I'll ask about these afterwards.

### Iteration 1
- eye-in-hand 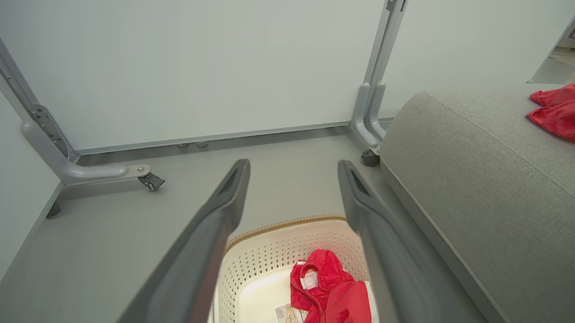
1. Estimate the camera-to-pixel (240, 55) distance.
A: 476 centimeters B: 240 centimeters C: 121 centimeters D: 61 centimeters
D

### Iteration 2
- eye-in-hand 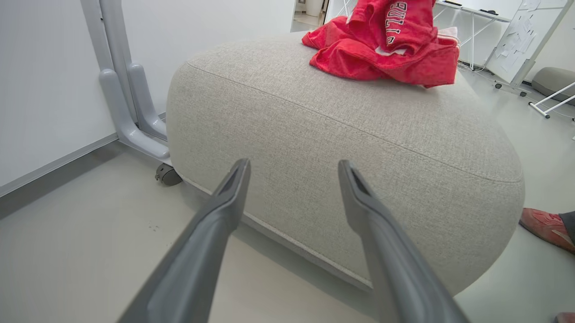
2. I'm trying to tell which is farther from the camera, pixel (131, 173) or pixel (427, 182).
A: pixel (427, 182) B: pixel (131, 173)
B
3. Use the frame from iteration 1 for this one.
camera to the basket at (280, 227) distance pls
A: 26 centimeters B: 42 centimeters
B
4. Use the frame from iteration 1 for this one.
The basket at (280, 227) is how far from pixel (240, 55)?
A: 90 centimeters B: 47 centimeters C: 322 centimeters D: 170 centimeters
B
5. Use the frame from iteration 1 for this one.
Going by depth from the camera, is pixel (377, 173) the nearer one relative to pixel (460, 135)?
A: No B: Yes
A
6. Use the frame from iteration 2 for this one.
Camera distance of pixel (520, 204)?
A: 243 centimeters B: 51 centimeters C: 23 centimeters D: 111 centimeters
C
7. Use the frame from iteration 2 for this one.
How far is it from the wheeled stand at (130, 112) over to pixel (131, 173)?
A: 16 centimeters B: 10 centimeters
A
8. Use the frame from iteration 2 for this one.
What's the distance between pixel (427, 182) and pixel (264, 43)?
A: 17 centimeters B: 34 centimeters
B
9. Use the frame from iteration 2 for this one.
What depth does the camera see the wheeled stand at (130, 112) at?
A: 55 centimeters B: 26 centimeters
A
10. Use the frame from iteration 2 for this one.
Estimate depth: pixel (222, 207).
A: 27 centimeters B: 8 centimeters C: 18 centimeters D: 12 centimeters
B
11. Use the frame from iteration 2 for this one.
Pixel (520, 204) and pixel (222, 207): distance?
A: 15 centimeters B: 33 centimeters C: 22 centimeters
B
